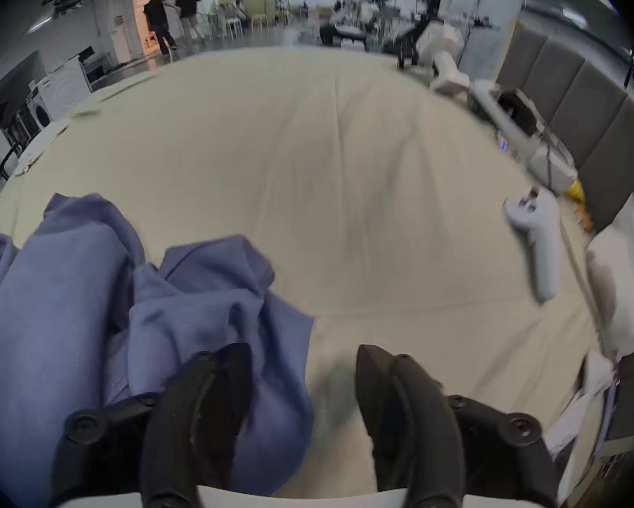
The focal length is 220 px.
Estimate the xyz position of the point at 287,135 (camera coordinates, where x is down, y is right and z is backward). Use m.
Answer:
(-0.120, -0.029, -0.200)

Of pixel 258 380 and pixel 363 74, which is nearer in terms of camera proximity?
pixel 258 380

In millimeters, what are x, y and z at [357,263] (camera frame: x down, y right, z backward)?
(6, 26, -142)

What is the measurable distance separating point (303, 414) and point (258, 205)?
139mm

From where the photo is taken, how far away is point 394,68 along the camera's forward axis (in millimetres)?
404

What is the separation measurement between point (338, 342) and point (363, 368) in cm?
2.3

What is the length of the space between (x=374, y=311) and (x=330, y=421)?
7.0cm

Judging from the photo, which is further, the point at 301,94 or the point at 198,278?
the point at 301,94

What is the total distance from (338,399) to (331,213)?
0.12 metres

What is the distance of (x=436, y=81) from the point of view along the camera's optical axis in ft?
1.14

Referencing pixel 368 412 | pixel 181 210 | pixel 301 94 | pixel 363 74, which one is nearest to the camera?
pixel 368 412

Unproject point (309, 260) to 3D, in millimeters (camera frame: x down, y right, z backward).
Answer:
(4, -5, -140)

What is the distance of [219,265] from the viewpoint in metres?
0.12

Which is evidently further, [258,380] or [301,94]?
[301,94]

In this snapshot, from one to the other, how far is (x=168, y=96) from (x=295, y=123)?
0.841ft

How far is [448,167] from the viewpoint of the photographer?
0.677 feet

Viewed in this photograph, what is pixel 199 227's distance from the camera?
143 millimetres

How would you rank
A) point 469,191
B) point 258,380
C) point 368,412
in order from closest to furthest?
point 368,412 < point 258,380 < point 469,191

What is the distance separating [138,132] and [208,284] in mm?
260

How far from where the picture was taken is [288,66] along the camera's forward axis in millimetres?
319

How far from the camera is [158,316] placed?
0.10 metres

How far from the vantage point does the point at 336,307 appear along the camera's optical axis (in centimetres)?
12.8

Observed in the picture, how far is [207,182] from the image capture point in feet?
0.53
